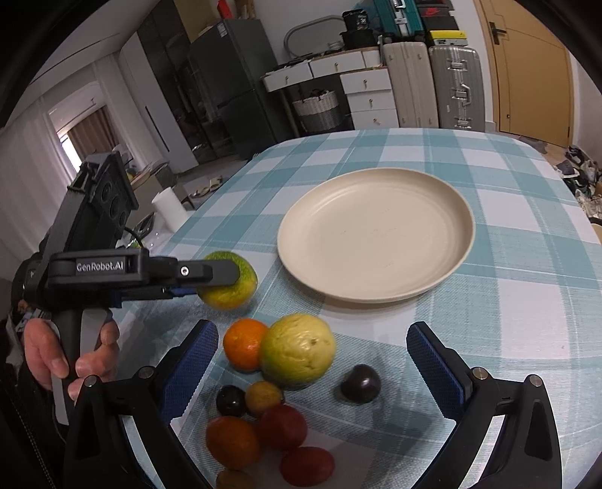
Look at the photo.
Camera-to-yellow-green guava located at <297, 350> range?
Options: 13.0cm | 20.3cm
13.0cm

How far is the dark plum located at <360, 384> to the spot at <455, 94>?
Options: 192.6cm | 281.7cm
192.6cm

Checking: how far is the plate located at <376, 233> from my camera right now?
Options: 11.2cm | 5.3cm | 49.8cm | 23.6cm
23.6cm

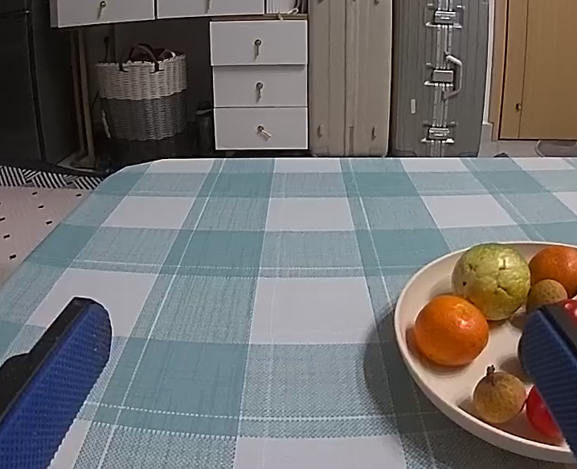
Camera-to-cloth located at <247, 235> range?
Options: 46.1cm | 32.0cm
46.1cm

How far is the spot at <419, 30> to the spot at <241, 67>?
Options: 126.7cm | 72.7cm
72.7cm

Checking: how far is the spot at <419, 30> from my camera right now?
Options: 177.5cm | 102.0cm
177.5cm

